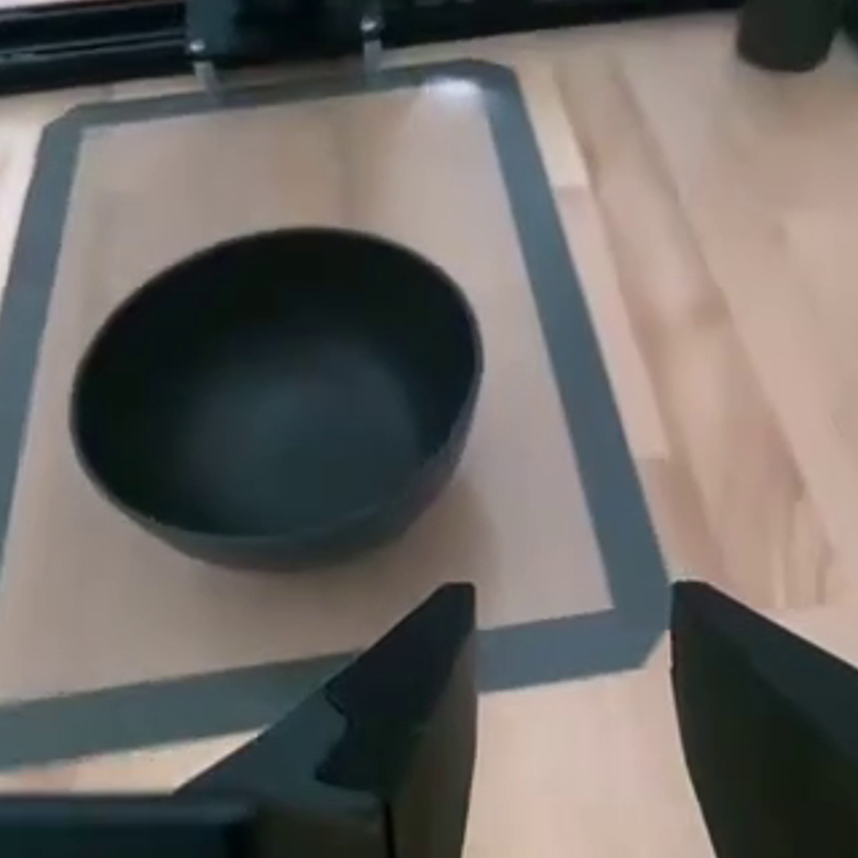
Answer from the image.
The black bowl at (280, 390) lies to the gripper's left.
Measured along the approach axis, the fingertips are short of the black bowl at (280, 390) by 10 inches.
